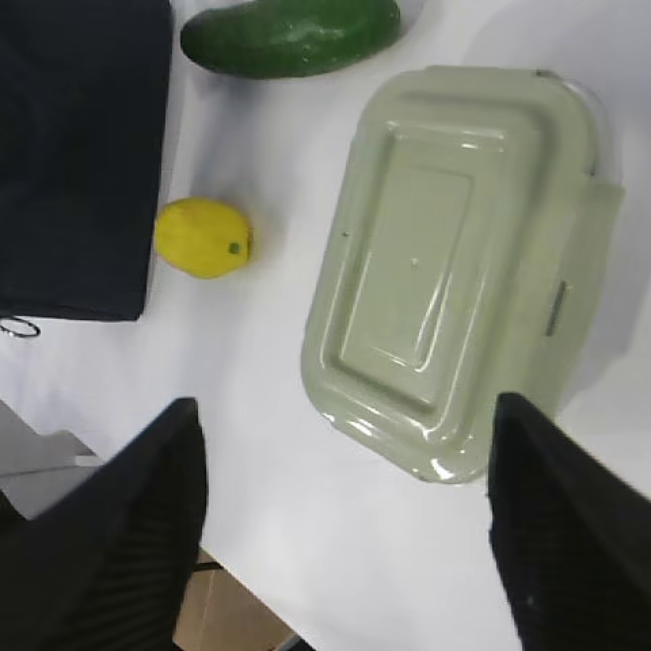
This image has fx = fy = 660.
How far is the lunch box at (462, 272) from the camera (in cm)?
23.3
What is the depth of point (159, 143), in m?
0.470
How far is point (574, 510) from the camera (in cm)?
8.1
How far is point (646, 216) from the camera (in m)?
0.249
